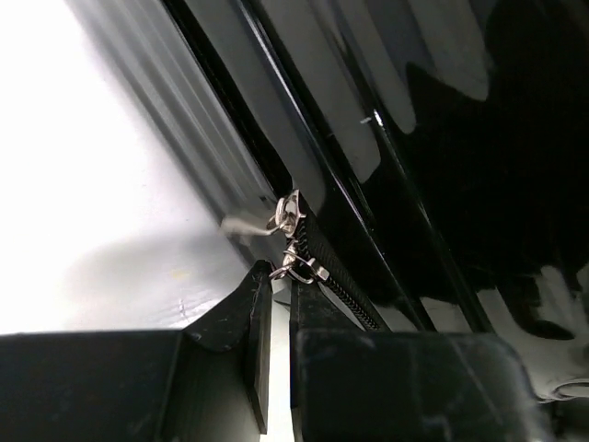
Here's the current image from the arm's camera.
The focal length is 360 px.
**Question:** Depth order question: does the surface at (20, 323) come after the surface at (405, 400) going away from the camera? Return a boolean.
**Answer:** true

**Question:** Does the surface at (27, 266) appear closer to the camera than the surface at (152, 306) in this picture? Return a boolean.
**Answer:** true

**Question:** Would you say the surface at (17, 191) lies more than 30 cm from where the camera is? Return a boolean.
**Answer:** false

**Question:** Give me the range from the camera to the surface at (108, 247). (in cm)
**Answer:** 19.0 cm.

**Question:** At what distance from the camera does the surface at (116, 219) appear (cm)?
**Answer:** Maybe 19.1 cm.

**Question:** How far from the surface at (20, 323) is the surface at (116, 219) (cm)?
**Answer:** My estimate is 6.4 cm.

**Question:** Based on this photo, what's the distance between the surface at (17, 191) and the surface at (405, 400) (cm)?
**Answer:** 20.5 cm or so.

